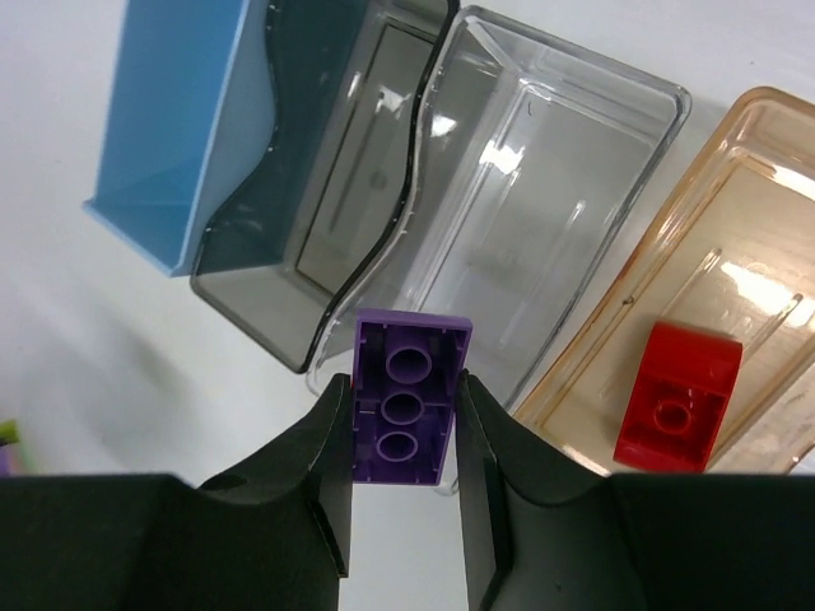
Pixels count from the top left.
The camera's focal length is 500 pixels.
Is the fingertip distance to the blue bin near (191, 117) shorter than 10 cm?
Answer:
No
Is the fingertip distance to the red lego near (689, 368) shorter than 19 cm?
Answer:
Yes
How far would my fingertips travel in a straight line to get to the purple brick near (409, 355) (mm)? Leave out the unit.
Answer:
9
